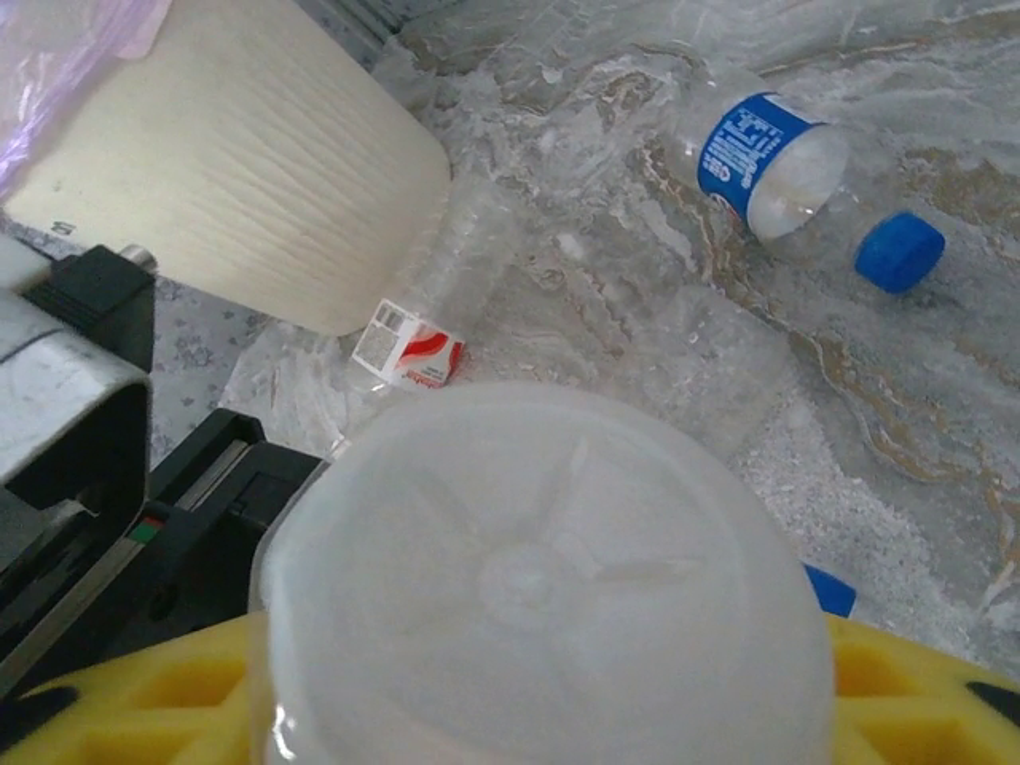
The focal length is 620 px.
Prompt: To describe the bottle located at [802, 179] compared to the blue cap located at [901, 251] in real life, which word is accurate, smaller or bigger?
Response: bigger

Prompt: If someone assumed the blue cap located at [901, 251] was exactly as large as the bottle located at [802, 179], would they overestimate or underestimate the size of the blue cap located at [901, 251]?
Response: overestimate

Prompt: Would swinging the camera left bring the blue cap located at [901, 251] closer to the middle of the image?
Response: no

